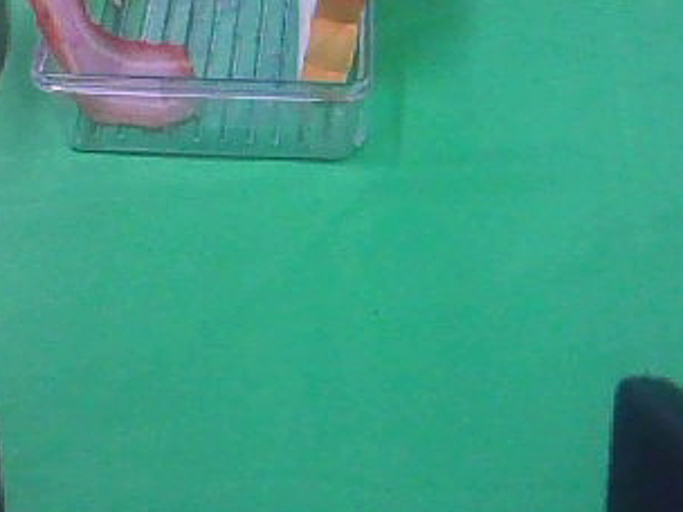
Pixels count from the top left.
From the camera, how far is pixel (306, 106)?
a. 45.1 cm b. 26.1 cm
a. 45.1 cm
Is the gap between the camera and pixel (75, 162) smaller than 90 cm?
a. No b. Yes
b. Yes
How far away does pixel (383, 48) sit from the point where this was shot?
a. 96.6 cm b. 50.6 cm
b. 50.6 cm
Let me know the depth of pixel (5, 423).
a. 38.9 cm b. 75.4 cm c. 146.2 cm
a. 38.9 cm
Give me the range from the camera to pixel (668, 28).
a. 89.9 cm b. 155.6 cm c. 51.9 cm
c. 51.9 cm
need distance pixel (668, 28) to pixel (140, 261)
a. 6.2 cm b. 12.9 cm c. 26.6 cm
c. 26.6 cm
